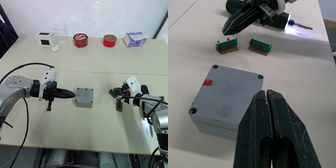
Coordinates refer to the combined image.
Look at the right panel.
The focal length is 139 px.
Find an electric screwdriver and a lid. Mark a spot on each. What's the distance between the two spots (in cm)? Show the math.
Electric screwdriver: at (298, 25), depth ≈ 39.3 cm
Lid: at (228, 93), depth ≈ 16.0 cm
Difference across the image ≈ 23.9 cm
Depth difference = 39.3 - 16.0 = 23.3 cm
Total distance = sqrt(difference across the image^2 + depth difference^2) = sqrt(23.9^2 + 23.3^2) = 33.4 cm
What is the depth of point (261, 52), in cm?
30.2
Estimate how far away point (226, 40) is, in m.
0.316
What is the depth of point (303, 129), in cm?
6.2
